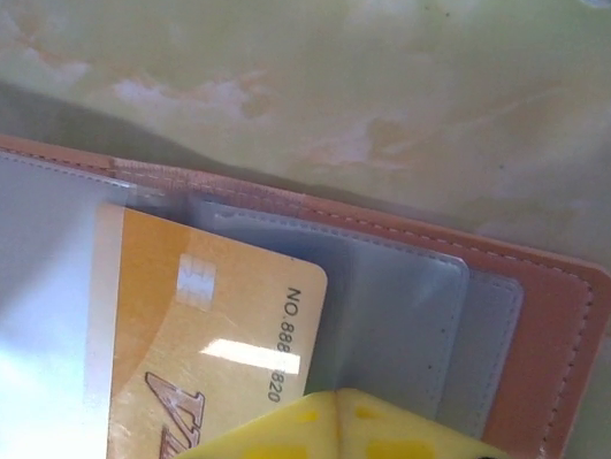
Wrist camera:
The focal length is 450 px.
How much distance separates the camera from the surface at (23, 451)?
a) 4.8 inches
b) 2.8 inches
a
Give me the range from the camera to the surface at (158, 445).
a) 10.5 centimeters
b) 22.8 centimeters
a
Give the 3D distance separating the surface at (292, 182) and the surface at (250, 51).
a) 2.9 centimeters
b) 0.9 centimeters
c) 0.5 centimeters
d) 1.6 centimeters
a
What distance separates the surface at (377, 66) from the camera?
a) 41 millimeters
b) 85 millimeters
b
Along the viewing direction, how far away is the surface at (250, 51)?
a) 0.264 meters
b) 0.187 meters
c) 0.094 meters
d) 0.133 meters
c
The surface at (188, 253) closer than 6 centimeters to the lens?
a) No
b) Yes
a
